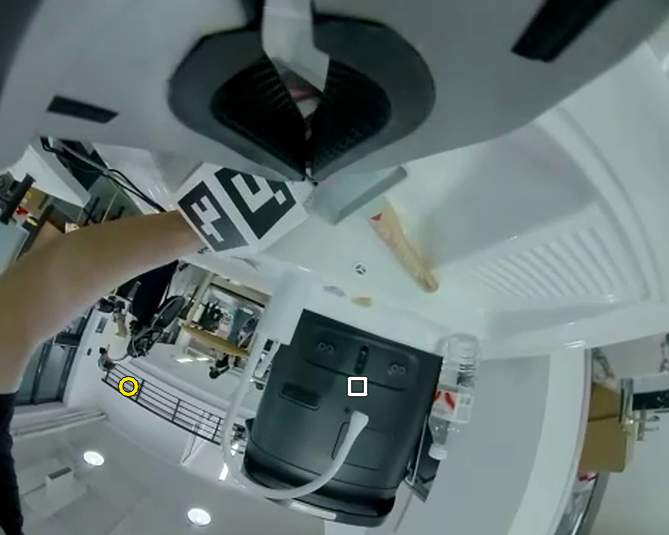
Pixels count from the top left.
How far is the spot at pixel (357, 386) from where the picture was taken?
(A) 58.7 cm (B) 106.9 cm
A
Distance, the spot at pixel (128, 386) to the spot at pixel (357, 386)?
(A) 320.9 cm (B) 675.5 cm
B
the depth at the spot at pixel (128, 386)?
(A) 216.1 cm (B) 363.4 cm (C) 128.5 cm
B
